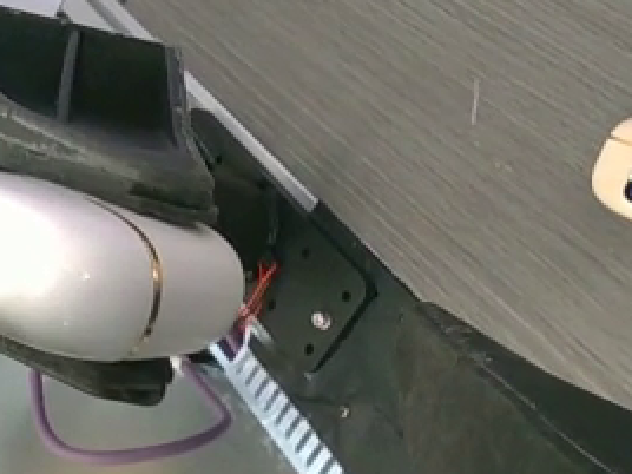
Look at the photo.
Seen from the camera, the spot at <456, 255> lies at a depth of 49.4 centimetres.
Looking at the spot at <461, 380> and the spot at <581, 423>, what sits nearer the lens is the spot at <581, 423>.
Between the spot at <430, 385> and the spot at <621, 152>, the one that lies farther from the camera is the spot at <621, 152>.
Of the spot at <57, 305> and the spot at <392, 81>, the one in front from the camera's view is the spot at <57, 305>.
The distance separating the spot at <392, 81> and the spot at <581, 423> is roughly 44.9 centimetres.
